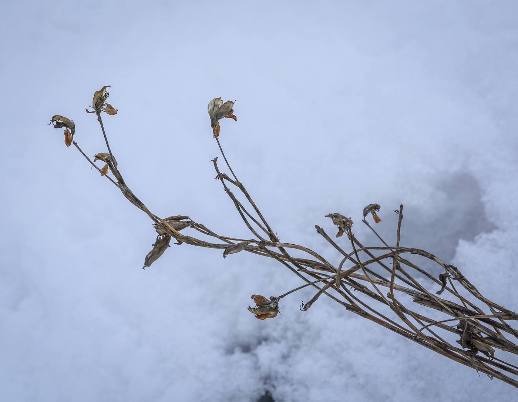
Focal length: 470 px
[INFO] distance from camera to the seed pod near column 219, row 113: 19 cm
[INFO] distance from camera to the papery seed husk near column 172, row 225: 18 cm
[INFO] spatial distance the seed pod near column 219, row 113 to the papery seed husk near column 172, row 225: 5 cm
